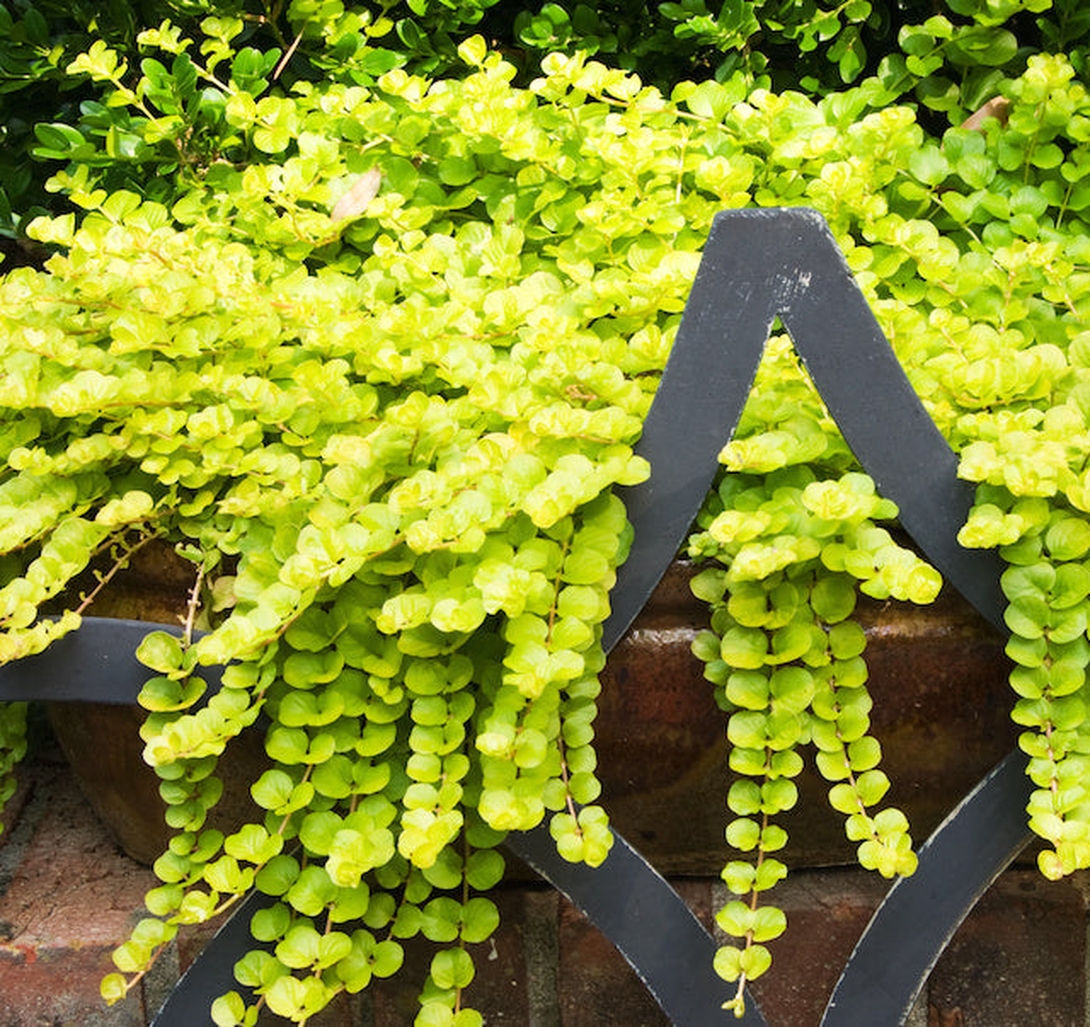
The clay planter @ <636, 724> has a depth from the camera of 624 millimetres.
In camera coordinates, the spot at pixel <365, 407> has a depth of 657 millimetres.
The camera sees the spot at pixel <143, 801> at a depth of 693 millimetres.
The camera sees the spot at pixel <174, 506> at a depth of 638 millimetres.
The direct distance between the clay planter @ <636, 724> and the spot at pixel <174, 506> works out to 199 millimetres.
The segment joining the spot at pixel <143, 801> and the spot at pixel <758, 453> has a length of 310 millimetres.
